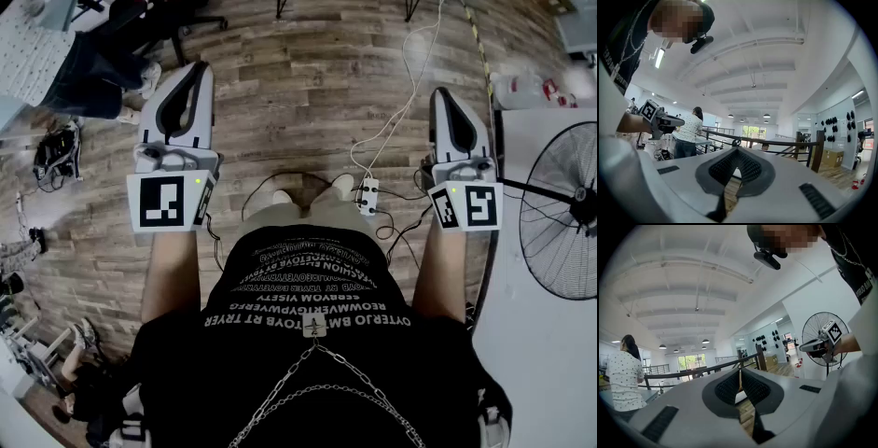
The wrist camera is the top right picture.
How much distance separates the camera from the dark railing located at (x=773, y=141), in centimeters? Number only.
122.5

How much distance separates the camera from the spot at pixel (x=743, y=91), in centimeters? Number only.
400.5

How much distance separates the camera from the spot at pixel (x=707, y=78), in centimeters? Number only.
315.4

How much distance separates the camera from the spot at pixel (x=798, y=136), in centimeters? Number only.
193.1

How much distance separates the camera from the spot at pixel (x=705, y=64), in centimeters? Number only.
204.1

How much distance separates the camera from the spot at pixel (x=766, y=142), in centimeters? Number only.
126.1

